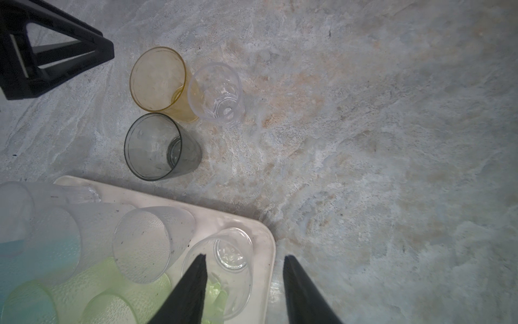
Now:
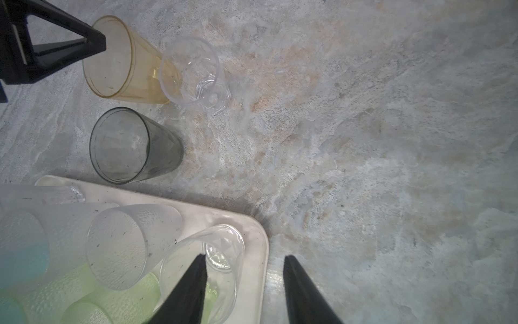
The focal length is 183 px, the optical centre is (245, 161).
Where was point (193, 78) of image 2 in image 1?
[211, 94]
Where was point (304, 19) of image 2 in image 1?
[312, 50]
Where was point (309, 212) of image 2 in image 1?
[312, 219]
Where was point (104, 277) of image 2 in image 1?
[128, 271]
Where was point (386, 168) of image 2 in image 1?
[380, 183]
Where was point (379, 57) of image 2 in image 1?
[375, 87]
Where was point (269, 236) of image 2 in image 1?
[276, 240]
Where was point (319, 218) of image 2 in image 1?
[321, 225]
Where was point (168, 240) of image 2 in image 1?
[185, 240]
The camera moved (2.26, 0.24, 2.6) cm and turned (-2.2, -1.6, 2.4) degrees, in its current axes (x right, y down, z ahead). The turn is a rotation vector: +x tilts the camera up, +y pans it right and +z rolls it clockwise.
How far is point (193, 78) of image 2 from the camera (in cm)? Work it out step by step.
Match in image 1: (211, 94)
Lens distortion: small
Corrected for the turn = (211, 94) rotated by (2.2, 1.6, -2.4) degrees = (213, 88)
Disparity in x = 213 - 193 = 20 px
Pixels from centre = 213 - 245 = -32 px
Depth = (focal length * move right - pixels from centre * move ahead) / disparity = (183 * 2.26 - (-32) * 2.6) / 20 = (413.58 - (-83.2)) / 20 = 496.78 / 20 = 24.8 cm
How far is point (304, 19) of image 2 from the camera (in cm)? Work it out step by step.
Match in image 1: (312, 50)
Lens distortion: small, but non-square pixels can throw off triangulation
Depth by eye ~ 22.7 cm
